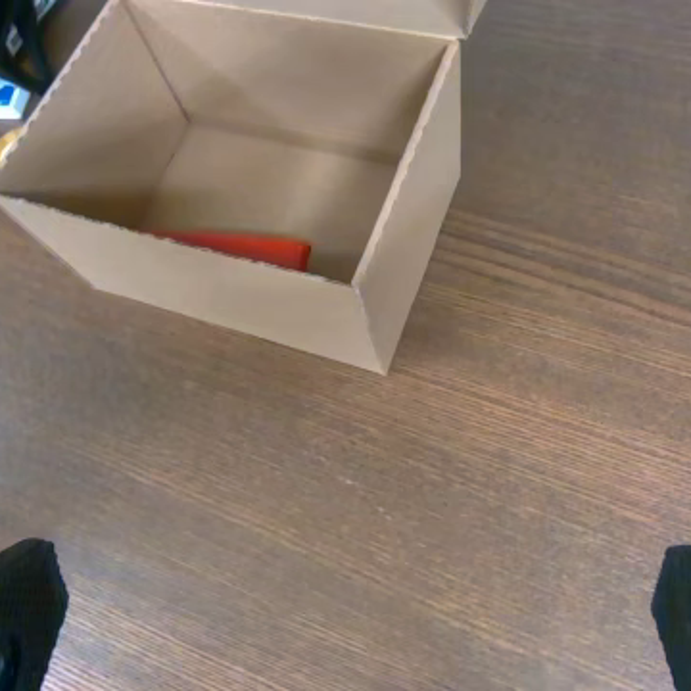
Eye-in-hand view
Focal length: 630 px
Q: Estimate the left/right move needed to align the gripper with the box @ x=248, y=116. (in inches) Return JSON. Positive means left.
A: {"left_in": 3.0}
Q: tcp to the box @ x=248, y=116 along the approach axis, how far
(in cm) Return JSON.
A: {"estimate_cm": 35.4}
